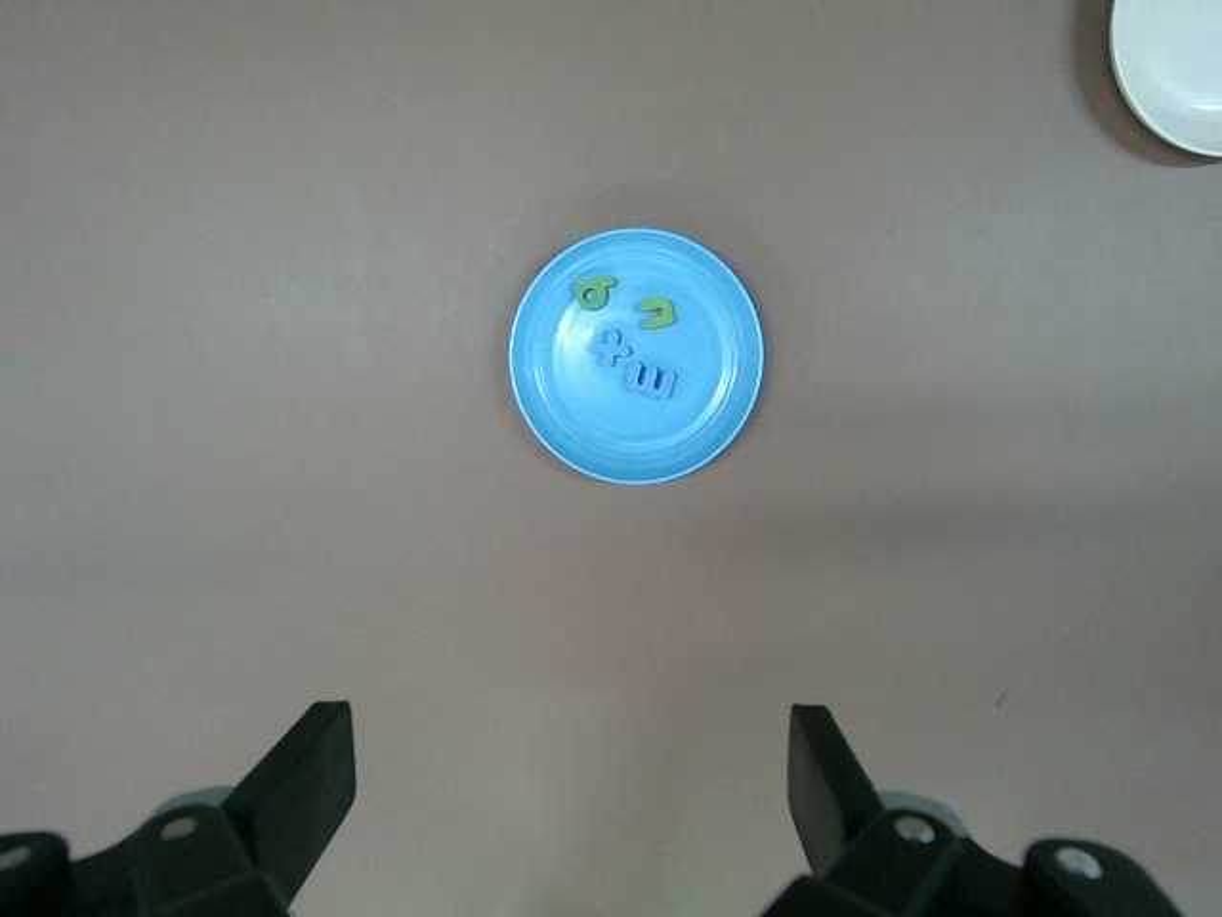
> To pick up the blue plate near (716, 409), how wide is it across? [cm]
about 20.0 cm
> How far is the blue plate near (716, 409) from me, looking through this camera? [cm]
about 59.9 cm
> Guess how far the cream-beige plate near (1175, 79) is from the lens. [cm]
about 55.1 cm
